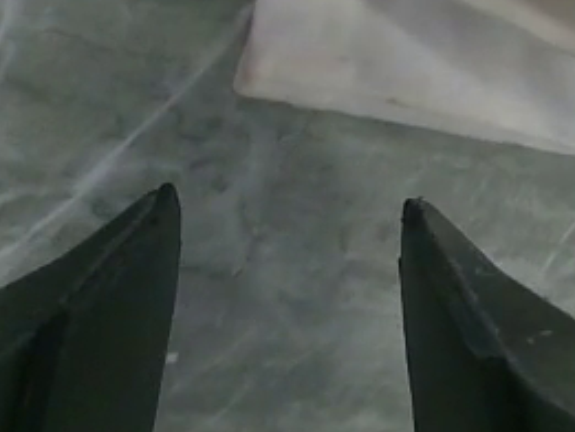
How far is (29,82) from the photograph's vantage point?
167 mm

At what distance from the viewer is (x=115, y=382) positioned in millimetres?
110

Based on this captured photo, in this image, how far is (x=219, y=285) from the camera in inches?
7.82

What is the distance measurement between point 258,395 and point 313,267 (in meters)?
0.04

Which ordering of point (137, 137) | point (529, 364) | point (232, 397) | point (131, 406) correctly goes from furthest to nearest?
point (232, 397) → point (137, 137) → point (131, 406) → point (529, 364)

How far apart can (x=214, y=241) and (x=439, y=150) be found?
0.184 ft

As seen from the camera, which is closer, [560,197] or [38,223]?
[38,223]

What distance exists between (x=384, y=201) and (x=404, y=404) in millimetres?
59

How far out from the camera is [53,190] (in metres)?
0.18

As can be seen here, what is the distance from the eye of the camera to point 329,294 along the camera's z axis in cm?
20.8

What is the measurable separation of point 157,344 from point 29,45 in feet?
0.22

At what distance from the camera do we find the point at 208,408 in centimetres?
21.1

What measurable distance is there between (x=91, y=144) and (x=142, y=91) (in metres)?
0.01

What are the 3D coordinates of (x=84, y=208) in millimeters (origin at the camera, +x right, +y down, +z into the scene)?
(-42, -2, 182)

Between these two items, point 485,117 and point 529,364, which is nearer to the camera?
point 529,364

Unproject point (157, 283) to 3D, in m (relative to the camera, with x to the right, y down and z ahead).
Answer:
(-0.020, 0.010, 0.133)

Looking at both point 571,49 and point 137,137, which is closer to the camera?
point 571,49

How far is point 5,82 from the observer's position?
166mm

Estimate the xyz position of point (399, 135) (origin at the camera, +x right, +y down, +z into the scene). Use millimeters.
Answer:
(26, -19, 196)

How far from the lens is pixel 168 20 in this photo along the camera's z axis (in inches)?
6.70

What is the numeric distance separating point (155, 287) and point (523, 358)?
0.212ft

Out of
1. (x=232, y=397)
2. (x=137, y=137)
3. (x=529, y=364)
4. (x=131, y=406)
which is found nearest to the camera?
(x=529, y=364)

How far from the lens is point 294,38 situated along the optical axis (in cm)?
17.8
